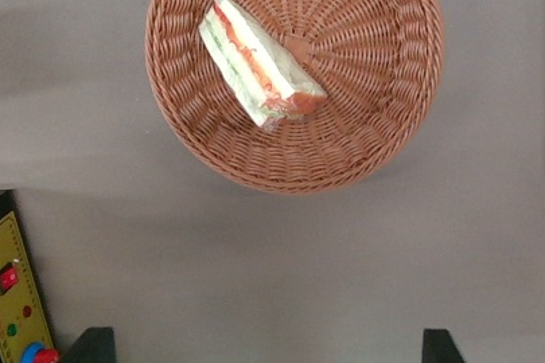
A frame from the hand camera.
Question: how much do we translate the arm in the plane normal to the approach direction to target the sandwich near (257, 61)
Answer in mm.
Answer: I'd say 35 mm to the left and 97 mm up.

Question: Compute the left/right, up/down and forward/back components of the move to the round reddish-brown wicker basket near (364, 16), in the hand frame. Answer in mm.
Answer: Looks like 69 mm to the right, 146 mm up and 410 mm forward.

Question: In the direction the gripper is pointing, how far off is the sandwich near (257, 61)? Answer in mm.
Answer: Something like 331 mm.

